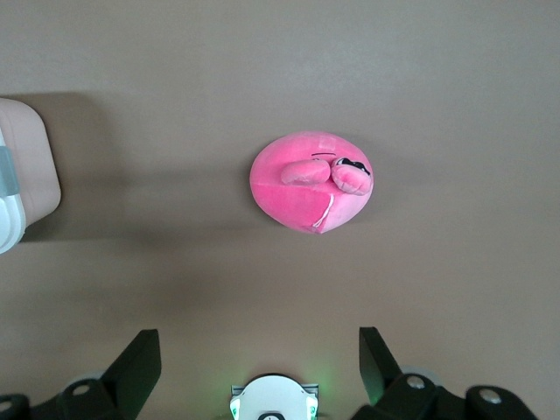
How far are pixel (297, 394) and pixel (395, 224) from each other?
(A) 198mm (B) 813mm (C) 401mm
C

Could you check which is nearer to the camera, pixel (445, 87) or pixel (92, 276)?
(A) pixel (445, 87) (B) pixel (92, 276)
A

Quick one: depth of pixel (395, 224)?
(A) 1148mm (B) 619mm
B

